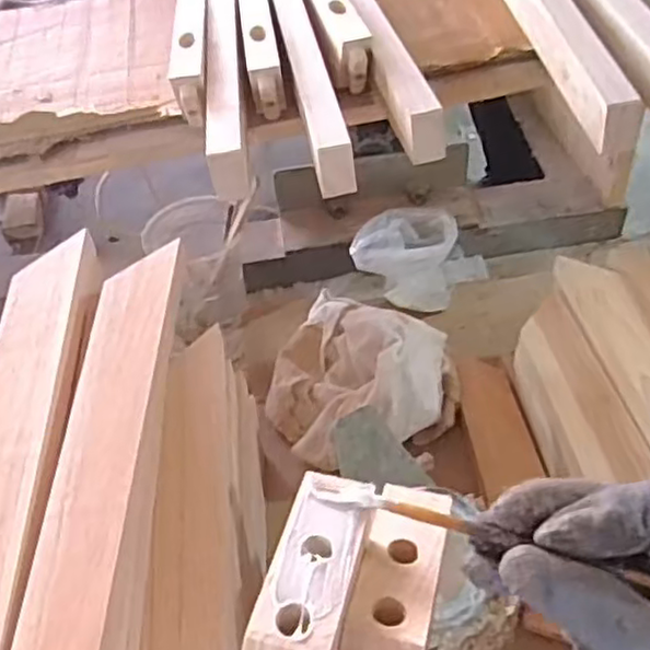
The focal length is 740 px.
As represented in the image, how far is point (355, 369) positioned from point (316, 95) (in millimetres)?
264

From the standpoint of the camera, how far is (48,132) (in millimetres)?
706

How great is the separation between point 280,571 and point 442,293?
2.034 ft

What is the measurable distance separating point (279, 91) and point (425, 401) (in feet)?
1.044

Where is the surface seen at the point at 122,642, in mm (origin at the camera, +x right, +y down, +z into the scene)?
(-121, 188, 443)

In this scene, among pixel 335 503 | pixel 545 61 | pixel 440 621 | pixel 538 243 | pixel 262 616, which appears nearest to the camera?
pixel 262 616

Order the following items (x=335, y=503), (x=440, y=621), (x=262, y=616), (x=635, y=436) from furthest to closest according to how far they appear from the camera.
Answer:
(x=635, y=436) > (x=440, y=621) > (x=335, y=503) > (x=262, y=616)

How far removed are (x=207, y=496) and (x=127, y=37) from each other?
21.30 inches

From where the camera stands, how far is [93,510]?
0.456 metres

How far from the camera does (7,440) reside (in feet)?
1.612

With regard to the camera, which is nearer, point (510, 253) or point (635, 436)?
point (635, 436)

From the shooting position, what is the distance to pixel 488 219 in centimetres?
90.9

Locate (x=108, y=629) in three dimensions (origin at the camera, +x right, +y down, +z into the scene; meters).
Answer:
(-0.121, 0.171, 0.419)

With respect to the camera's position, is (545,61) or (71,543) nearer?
(71,543)

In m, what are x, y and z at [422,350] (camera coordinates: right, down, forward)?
(0.096, 0.025, 0.719)

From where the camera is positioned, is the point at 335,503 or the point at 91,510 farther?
the point at 91,510

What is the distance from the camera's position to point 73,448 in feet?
1.601

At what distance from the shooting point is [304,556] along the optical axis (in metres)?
0.270

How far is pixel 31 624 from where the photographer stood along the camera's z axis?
41.3 cm

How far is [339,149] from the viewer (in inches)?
23.19

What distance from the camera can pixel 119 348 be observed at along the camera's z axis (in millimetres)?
540

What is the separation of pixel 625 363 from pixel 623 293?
0.074m

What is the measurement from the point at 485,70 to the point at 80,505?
55.1 centimetres
